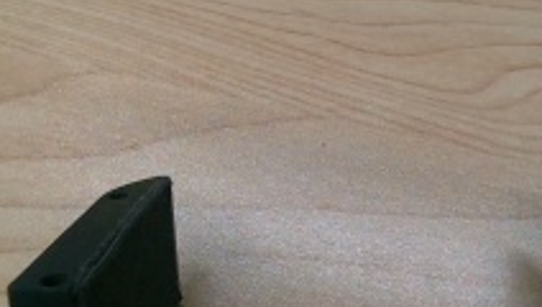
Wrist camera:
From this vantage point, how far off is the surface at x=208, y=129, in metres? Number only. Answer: 0.125
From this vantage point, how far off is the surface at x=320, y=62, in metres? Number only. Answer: 0.134
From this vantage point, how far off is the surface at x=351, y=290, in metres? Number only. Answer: 0.104
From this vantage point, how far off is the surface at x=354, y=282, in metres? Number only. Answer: 0.105
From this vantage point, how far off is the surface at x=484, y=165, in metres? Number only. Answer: 0.116
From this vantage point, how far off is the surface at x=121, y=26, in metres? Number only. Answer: 0.143
